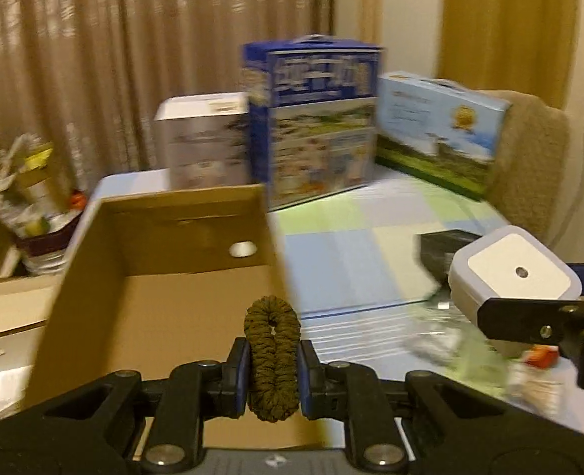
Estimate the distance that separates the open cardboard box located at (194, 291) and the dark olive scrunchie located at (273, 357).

~37 cm

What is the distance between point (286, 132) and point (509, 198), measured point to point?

~72 cm

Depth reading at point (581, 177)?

~86 cm

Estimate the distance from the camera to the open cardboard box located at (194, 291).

~48 cm

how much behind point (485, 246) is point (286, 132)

~39 cm

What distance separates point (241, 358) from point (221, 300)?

~36 cm

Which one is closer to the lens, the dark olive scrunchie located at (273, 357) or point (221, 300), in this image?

The dark olive scrunchie located at (273, 357)

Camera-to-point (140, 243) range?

~47 cm

